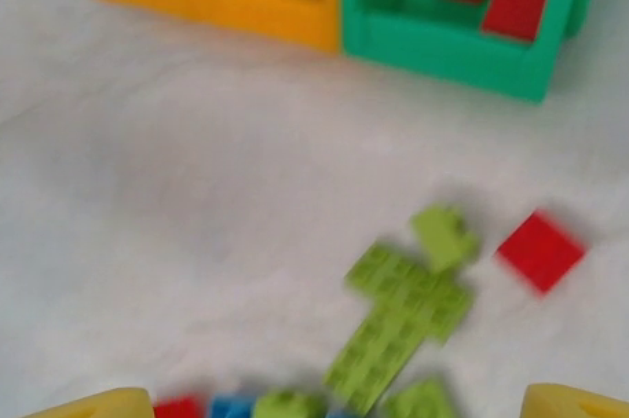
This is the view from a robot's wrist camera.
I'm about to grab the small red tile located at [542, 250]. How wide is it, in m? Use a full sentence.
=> For the small red tile located at [542, 250], the width is 0.031 m.
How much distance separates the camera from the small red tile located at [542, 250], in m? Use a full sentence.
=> The camera is separated from the small red tile located at [542, 250] by 0.266 m.
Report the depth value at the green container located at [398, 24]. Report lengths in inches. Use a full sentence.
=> The distance between the lens and the green container located at [398, 24] is 11.6 in.
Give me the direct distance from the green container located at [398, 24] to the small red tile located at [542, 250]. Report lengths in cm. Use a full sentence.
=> Measured in 3D, the distance from the green container located at [398, 24] to the small red tile located at [542, 250] is 14.3 cm.
